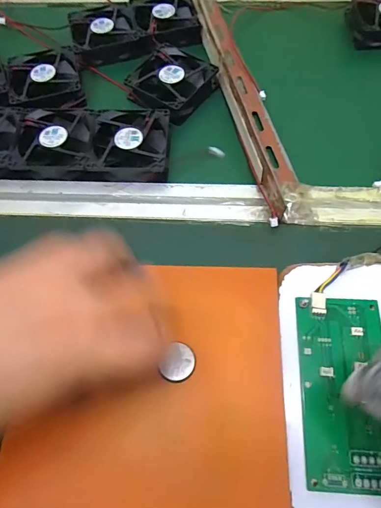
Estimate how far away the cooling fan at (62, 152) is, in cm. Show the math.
Edges: (12, 154), (92, 154)
True size ≈ 8.6 cm
Size in pixels = 92 - 12 = 80 px
Focal length ≈ 370 px
Depth = focal length × true size / size in pixels = 370 × 8.6 / 80 = 39.8 cm
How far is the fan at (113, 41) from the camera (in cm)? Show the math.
Edges: (75, 51), (150, 36)
True size ≈ 9.7 cm
Size in pixels = √((150 - 75)² + (51 - 36)²) = 76 px
Depth = focal length × true size / size in pixels = 370 × 9.7 / 76 = 47.2 cm
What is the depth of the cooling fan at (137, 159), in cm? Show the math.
Edges: (92, 145), (169, 145)
True size ≈ 8.1 cm
Size in pixels = 169 - 92 = 77 px
Depth = focal length × true size / size in pixels = 370 × 8.1 / 77 = 38.9 cm
